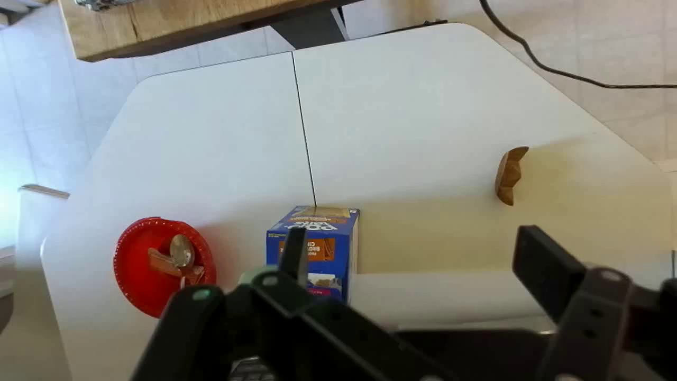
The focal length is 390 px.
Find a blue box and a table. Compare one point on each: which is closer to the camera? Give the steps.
Blue box: at (322, 243), depth: about 40.8 cm
Table: at (211, 143), depth: about 55.2 cm
Depths: 40.8 < 55.2
Closer to the camera: blue box
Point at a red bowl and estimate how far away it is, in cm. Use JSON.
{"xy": [131, 260], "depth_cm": 56.3}
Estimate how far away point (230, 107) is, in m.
0.540
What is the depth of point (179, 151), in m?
0.560
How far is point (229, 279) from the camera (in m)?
0.583
